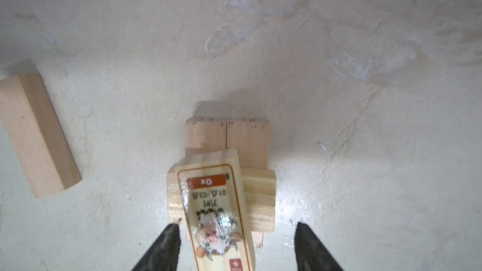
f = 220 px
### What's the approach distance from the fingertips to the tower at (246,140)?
44 mm.

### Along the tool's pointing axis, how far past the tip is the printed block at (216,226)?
9 mm.

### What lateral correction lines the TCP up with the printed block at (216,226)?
Left 9 mm.

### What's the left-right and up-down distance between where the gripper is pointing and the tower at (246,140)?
Right 6 mm, up 19 mm.

